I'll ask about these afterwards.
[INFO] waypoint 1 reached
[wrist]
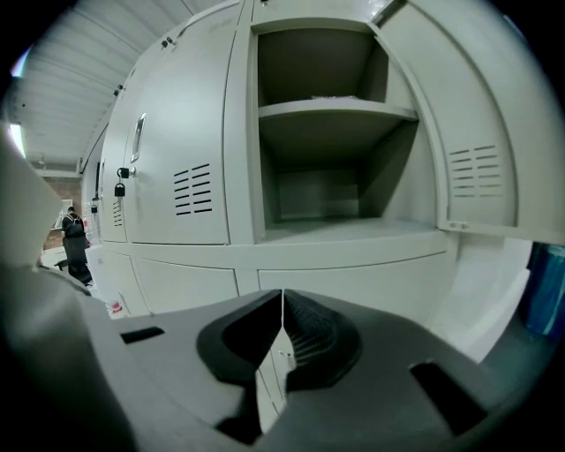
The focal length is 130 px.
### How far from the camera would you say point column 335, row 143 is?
291 mm

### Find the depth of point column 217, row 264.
158 mm

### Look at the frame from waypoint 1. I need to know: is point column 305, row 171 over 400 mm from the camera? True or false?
True

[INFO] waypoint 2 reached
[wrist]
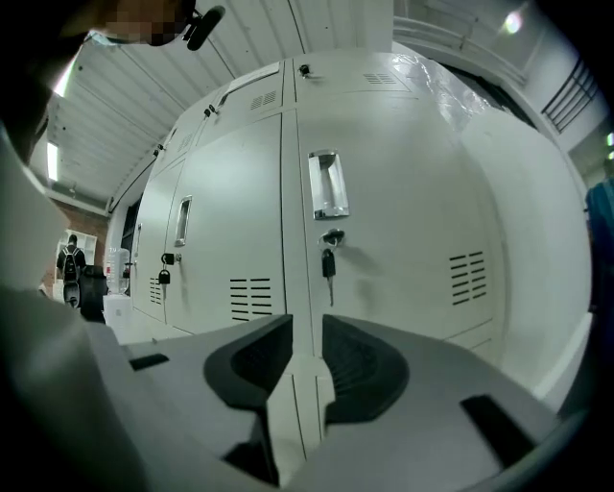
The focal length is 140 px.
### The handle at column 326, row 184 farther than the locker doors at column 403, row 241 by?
34 mm

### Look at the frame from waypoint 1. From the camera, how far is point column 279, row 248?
143 mm

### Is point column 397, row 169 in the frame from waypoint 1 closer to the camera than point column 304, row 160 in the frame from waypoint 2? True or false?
False

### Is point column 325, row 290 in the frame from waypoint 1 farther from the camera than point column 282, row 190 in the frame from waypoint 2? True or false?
False

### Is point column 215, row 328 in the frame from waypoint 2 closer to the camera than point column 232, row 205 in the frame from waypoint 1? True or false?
False

